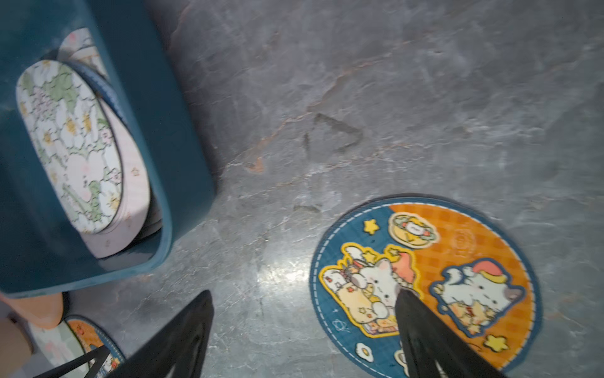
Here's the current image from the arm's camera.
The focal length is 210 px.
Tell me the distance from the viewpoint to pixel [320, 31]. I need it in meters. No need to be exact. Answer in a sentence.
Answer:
The z-distance from the camera to pixel [320, 31] is 0.16 m.
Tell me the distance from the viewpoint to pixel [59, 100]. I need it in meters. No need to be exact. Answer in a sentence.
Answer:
The z-distance from the camera to pixel [59, 100] is 0.23 m.
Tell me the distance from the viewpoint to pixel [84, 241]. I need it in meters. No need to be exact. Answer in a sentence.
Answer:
The z-distance from the camera to pixel [84, 241] is 0.27 m.
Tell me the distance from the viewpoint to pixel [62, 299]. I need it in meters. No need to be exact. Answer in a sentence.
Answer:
The z-distance from the camera to pixel [62, 299] is 0.35 m.
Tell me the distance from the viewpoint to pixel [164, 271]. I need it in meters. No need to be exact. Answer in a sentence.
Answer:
The z-distance from the camera to pixel [164, 271] is 0.27 m.
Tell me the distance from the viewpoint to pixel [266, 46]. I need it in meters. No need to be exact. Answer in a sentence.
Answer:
The z-distance from the camera to pixel [266, 46] is 0.17 m.
